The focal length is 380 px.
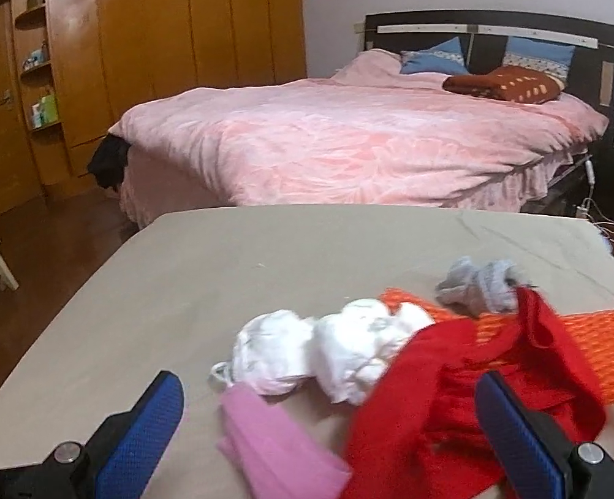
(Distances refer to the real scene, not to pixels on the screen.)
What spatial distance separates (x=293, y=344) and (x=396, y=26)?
293.6 centimetres

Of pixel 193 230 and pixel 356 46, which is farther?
pixel 356 46

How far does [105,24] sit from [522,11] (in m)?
2.896

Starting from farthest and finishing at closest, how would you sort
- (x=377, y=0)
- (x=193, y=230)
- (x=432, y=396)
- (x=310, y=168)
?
(x=377, y=0) → (x=310, y=168) → (x=193, y=230) → (x=432, y=396)

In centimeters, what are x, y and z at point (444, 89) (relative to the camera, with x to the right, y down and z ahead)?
(64.3, -77.7, 160.2)

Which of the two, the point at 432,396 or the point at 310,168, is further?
the point at 310,168

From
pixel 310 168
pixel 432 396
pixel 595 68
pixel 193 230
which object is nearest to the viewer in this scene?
pixel 432 396

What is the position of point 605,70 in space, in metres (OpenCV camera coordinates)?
(1.599, -1.029, 1.398)

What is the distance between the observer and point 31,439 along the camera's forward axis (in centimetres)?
18.6

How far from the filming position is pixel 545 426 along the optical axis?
2.78 inches

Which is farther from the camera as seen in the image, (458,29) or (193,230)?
(458,29)

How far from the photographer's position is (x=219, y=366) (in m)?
0.230

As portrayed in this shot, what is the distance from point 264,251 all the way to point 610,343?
1.029 ft

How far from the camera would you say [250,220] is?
0.445m

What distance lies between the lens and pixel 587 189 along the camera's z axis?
1.367m

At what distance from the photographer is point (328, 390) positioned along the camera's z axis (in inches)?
7.24

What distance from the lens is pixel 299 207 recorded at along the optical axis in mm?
464

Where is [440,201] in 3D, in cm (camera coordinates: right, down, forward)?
(25.6, -9.4, 69.2)

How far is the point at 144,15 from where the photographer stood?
7.745 ft

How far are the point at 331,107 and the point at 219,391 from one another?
1.042 meters

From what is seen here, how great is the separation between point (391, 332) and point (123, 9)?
125.02 inches

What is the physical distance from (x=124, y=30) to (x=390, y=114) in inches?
101.62

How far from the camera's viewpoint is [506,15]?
1768 mm
